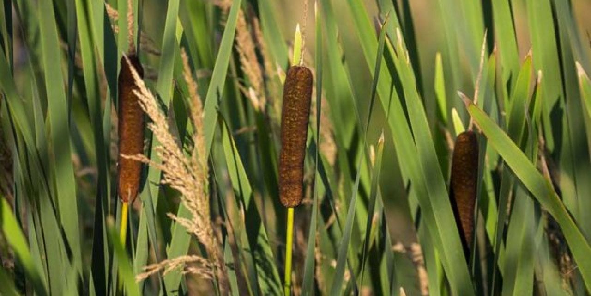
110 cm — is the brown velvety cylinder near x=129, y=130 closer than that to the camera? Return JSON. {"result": false}
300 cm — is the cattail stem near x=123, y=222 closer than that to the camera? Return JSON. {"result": true}
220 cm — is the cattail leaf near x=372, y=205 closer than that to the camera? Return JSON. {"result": true}
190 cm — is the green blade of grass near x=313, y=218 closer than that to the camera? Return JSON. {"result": true}
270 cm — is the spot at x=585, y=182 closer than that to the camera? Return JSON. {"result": true}
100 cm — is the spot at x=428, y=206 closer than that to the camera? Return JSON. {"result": false}
